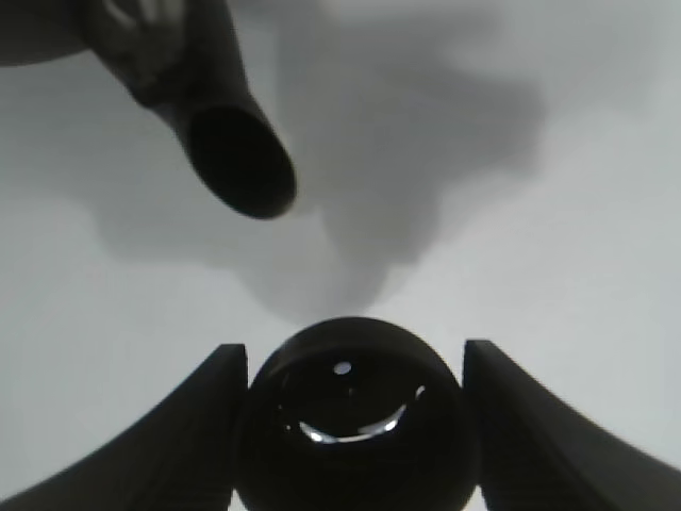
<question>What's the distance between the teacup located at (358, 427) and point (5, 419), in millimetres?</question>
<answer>They're about 131 millimetres apart.</answer>
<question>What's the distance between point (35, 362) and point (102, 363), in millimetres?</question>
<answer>They're about 21 millimetres apart.</answer>
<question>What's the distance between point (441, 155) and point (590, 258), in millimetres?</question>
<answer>They're about 62 millimetres apart.</answer>
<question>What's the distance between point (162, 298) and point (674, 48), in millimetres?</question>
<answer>They're about 184 millimetres apart.</answer>
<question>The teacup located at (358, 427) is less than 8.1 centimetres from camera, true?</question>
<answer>no</answer>
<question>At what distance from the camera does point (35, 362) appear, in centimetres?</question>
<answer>About 18.0 centimetres from the camera.</answer>
